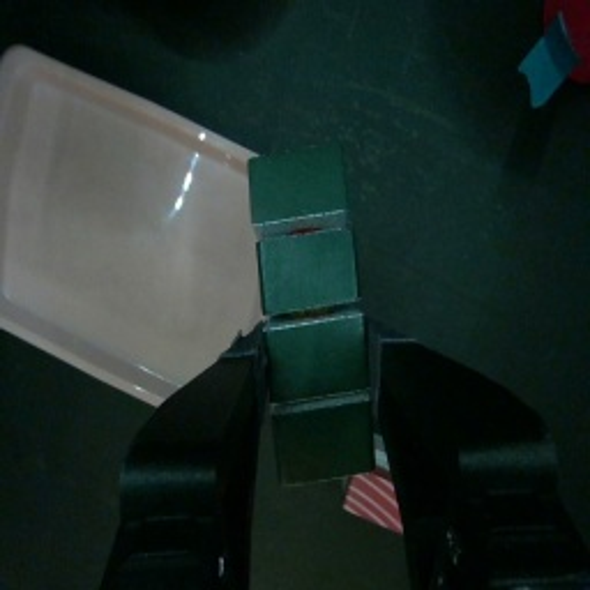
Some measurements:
**At what distance from the camera does the point at (337, 448) appear? (Unit: cm)**
12.7

**If I'm looking through this camera, how far away is the point at (5, 429)? (Unit: cm)**
27.9

**Quick one: depth of the point at (498, 337)? (Unit: cm)**
24.9

**Which is farther away in this picture, the point at (487, 466) or the point at (413, 379)?**
point at (413, 379)

**Where along the depth axis is the point at (180, 127), counting from the camera? (Unit: cm)**
23.9

**Is the separation between the point at (547, 254) and the camera under 42 centimetres?**
yes

**Let me check the distance from the point at (487, 466) to the point at (180, 127). (Unit: cm)**
23.0

